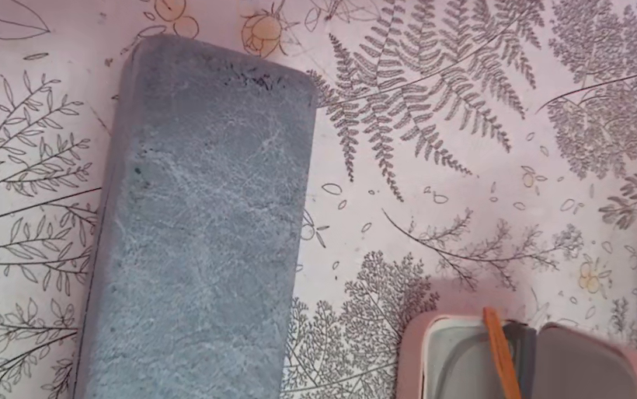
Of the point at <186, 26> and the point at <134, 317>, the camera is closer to the point at <134, 317>.
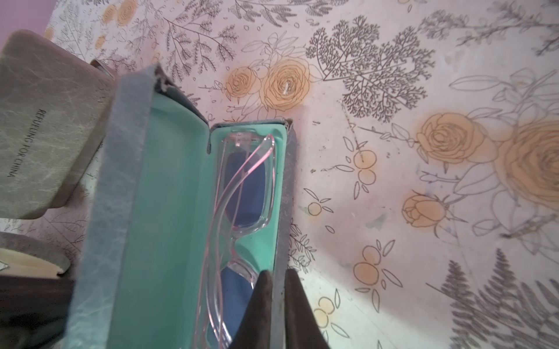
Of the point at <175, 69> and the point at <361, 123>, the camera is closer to the point at <361, 123>.
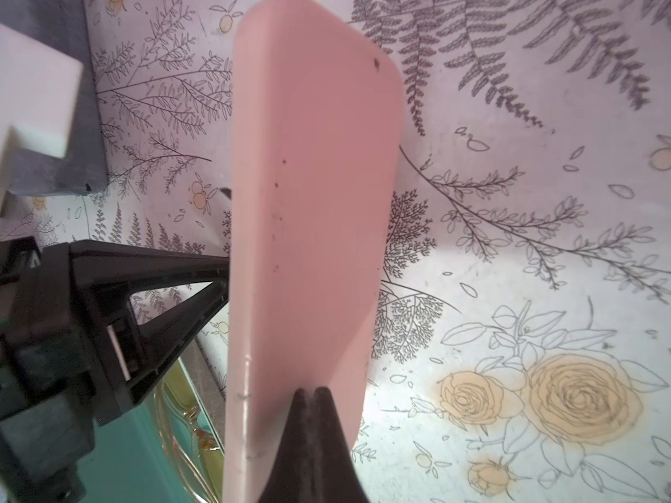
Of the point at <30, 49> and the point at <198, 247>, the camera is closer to the point at <30, 49>.
